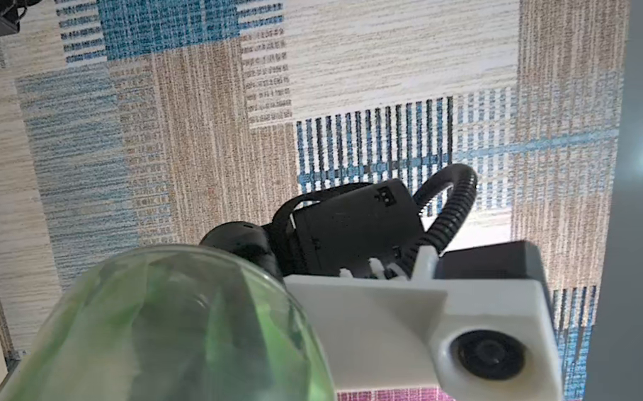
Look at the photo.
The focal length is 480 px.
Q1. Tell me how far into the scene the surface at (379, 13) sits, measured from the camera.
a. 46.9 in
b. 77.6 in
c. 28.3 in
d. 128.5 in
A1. c. 28.3 in

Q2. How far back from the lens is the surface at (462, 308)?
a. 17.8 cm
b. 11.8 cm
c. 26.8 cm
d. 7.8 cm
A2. a. 17.8 cm

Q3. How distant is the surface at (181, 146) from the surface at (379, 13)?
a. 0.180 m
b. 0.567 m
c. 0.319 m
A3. c. 0.319 m

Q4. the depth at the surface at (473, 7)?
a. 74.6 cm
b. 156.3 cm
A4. a. 74.6 cm

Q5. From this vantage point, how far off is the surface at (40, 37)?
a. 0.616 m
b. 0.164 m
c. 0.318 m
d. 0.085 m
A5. a. 0.616 m

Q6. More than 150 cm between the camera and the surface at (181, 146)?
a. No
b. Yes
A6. a. No

